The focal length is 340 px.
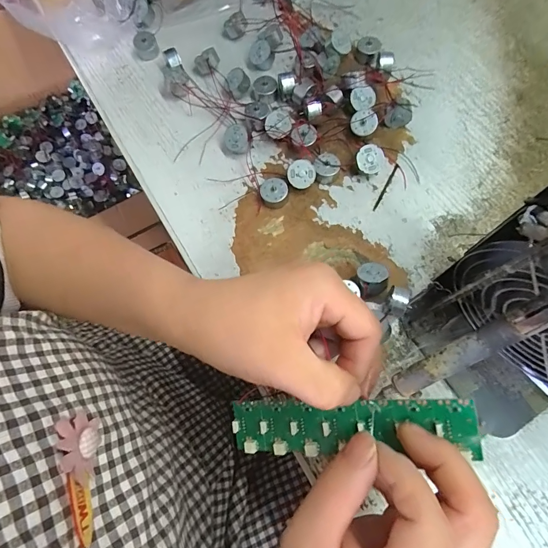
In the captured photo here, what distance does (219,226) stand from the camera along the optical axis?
303 mm

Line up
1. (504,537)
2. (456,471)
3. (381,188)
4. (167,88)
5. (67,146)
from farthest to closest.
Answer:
(67,146)
(167,88)
(381,188)
(504,537)
(456,471)

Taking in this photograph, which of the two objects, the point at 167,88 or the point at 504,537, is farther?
the point at 167,88

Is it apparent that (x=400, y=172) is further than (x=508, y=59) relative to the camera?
No

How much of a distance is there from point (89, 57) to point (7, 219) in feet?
0.72

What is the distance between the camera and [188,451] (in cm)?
31.4

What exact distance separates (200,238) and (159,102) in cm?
15.9

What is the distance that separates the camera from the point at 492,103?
12.97 inches

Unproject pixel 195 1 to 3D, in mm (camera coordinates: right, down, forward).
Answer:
(-88, -306, 387)

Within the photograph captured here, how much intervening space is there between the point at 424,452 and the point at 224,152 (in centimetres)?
28.1

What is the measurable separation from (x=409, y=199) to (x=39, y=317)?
11.63 inches

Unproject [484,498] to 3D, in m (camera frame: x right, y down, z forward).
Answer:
(0.092, 0.098, 0.151)

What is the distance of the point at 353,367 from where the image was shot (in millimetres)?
186

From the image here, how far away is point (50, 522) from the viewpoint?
16.1cm

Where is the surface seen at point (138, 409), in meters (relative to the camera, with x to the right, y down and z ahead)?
(-0.114, 0.113, 0.289)

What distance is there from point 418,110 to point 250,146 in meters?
0.16

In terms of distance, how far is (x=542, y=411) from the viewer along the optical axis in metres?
0.24

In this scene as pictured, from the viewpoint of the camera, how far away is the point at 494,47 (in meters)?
0.35

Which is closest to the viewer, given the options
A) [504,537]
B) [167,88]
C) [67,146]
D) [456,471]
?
[456,471]

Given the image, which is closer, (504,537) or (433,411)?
(433,411)

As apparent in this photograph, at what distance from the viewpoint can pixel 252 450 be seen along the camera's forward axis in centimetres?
21.1

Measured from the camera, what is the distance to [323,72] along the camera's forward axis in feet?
1.09

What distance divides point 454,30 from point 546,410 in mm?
367
